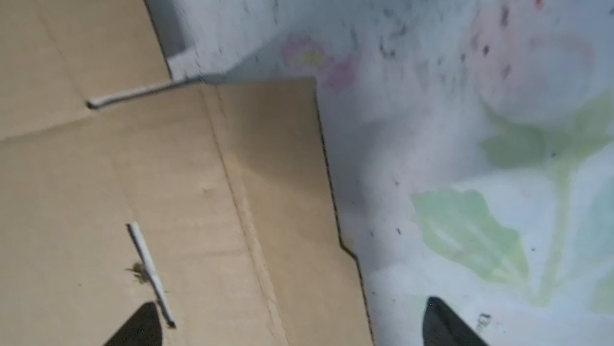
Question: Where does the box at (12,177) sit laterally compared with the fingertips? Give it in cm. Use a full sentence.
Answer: The sideways correction needed to align the end effector with the box at (12,177) is 12.6 cm to the left.

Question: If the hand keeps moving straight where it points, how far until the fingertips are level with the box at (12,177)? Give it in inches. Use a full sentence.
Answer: For the fingertips to be even with the box at (12,177), the arm must advance 2.7 in.

